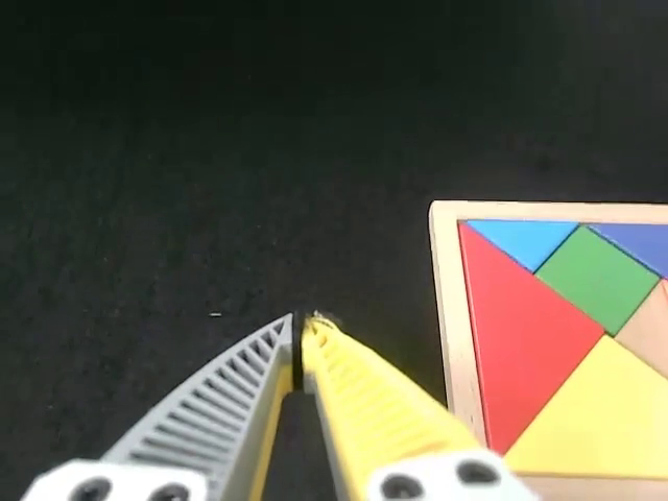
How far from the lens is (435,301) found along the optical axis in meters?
0.19

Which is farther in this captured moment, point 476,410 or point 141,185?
point 141,185

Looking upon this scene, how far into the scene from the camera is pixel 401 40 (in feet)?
0.88

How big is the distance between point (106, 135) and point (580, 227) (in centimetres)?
22.7

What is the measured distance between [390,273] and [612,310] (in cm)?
8.4

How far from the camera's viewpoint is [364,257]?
202 millimetres

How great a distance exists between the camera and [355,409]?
0.09m

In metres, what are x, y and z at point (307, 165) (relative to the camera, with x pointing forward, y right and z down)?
(0.227, -0.007, -0.038)

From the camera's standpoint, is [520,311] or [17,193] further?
[17,193]

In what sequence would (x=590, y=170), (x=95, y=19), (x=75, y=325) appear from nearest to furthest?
(x=75, y=325)
(x=590, y=170)
(x=95, y=19)

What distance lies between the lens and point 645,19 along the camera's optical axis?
263mm

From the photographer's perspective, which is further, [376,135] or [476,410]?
[376,135]

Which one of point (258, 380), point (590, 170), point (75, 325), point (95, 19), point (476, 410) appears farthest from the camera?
point (95, 19)

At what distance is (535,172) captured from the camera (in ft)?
0.71

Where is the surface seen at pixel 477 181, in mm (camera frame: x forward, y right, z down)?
(218, 71, -29)

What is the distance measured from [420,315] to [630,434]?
0.261ft

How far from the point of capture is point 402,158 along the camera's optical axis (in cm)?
22.7

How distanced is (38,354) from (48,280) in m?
0.03

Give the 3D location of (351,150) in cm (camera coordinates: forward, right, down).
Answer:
(23.1, 1.4, -4.6)

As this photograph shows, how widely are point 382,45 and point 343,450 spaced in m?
0.23

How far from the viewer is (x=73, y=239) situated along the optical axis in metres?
0.21

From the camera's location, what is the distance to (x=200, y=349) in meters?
0.19

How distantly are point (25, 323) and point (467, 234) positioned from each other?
186mm
